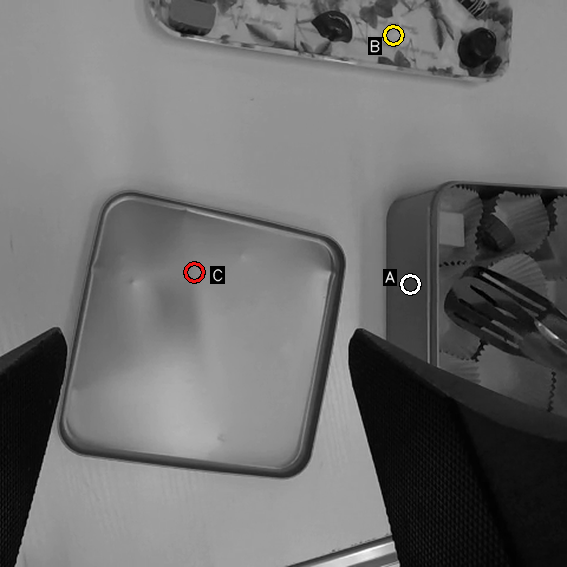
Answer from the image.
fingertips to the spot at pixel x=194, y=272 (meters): 0.193
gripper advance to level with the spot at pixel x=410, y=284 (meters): 0.139
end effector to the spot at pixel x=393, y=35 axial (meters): 0.309
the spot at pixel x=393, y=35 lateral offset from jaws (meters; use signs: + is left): -0.148
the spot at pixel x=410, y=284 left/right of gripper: right
